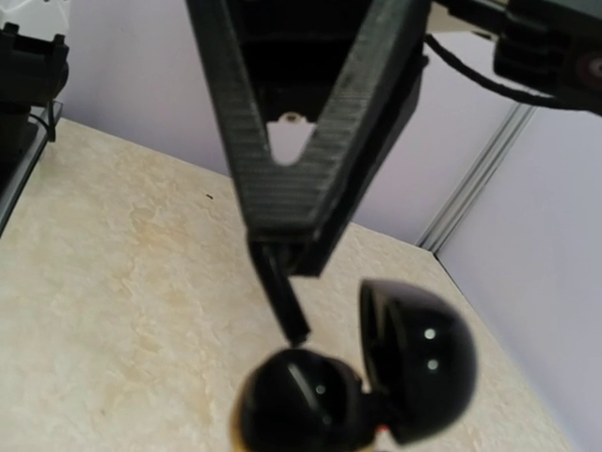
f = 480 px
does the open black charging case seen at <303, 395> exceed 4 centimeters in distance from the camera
yes
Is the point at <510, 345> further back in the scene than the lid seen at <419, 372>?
yes
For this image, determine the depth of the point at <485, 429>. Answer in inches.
19.9
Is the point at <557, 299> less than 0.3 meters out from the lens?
no
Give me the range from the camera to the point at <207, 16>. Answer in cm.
10.9
